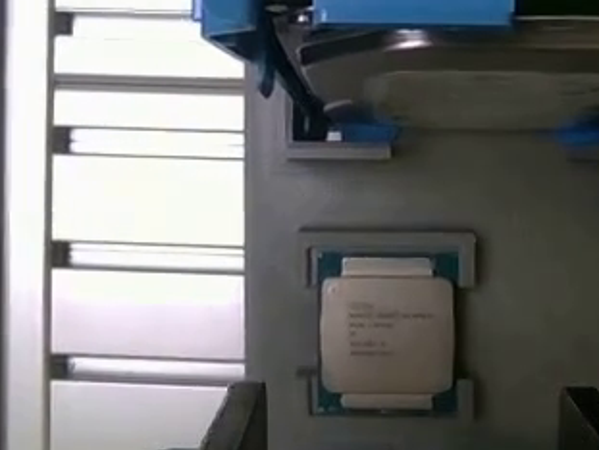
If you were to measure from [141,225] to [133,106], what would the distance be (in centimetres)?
4.1

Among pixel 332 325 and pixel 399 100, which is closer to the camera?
pixel 399 100

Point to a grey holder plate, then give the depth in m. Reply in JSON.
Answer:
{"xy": [563, 299], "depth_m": 0.246}

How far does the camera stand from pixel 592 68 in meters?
0.119

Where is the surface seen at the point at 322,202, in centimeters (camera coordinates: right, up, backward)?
(0.8, 0.7, -25.0)

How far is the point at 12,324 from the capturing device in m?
0.270

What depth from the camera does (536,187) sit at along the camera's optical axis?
24.3 cm

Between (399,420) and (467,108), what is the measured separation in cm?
11.7

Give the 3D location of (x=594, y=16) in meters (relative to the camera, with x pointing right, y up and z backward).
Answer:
(0.039, 0.028, -0.098)

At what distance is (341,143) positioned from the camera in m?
0.206

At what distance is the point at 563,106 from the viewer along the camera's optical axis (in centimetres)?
17.5

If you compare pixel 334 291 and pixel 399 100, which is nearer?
pixel 399 100

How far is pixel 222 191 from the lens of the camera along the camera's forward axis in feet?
0.850

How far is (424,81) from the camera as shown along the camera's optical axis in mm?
137

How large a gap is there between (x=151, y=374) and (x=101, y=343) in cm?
2.0

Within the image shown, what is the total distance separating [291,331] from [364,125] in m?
0.073

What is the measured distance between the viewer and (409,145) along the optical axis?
0.245 m

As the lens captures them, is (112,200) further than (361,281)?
Yes
